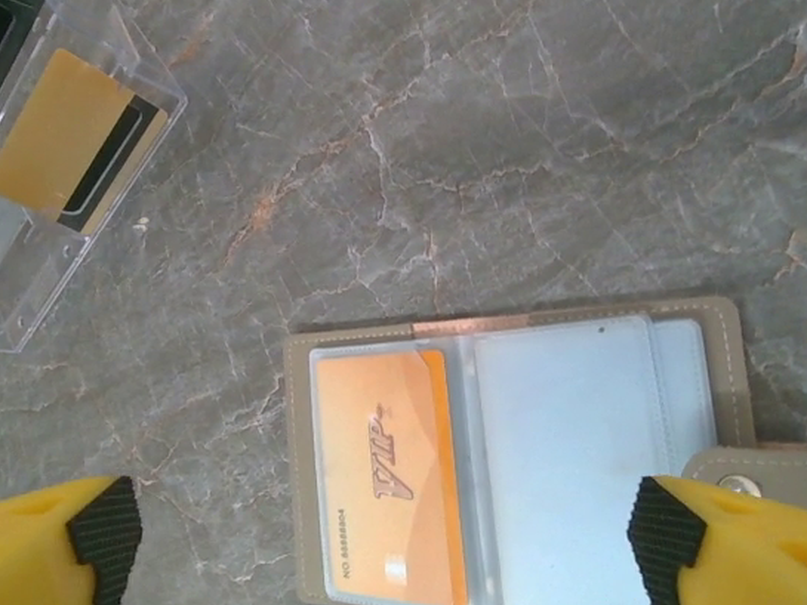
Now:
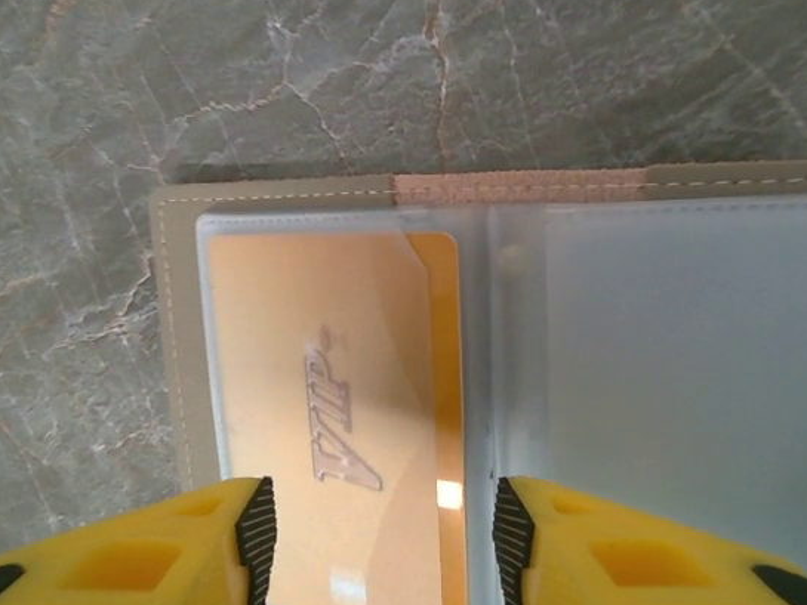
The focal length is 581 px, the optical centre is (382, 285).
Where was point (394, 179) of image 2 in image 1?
[413, 325]
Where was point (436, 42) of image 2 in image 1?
[430, 258]
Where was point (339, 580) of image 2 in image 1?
[390, 564]
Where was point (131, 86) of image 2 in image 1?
[273, 282]
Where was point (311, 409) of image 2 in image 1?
[372, 454]
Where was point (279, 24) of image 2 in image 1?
[354, 250]
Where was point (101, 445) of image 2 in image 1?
[239, 503]
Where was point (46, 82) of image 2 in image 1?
[225, 281]
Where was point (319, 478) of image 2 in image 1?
[377, 497]
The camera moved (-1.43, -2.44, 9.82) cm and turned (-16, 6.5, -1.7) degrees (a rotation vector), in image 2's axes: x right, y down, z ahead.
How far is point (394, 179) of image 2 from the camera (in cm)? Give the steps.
Match in image 1: (413, 325)
Lens distortion: small
Without the rotation = (413, 325) rotated by (16, -6.5, 1.7) degrees = (348, 161)
Disparity in x = 348 − 394 = -46 px
Pixels from centre = 348 − 382 = -34 px
Depth = (focal length × move right − pixels from centre × move ahead) ÷ disparity = (581 × (-1.43) − (-34) × 9.82) ÷ (-46) = (-830.83 − (-333.88)) ÷ (-46) = -496.95 ÷ (-46) = 10.8 cm
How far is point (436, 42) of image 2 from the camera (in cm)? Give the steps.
Match in image 1: (430, 258)
Lens distortion: small
Without the rotation = (430, 258) rotated by (16, -6.5, 1.7) degrees = (368, 90)
Disparity in x = 368 − 436 = -68 px
Pixels from centre = 368 − 382 = -14 px
Depth = (focal length × move right − pixels from centre × move ahead) ÷ disparity = (581 × (-1.43) − (-14) × 9.82) ÷ (-68) = (-830.83 − (-137.48)) ÷ (-68) = -693.35 ÷ (-68) = 10.2 cm
